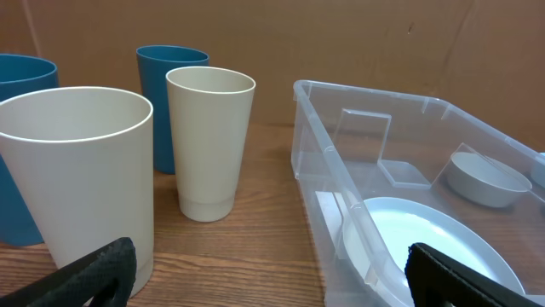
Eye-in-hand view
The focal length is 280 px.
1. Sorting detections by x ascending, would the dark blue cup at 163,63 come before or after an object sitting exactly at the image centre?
before
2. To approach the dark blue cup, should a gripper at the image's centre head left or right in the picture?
left
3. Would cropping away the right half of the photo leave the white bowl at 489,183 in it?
no
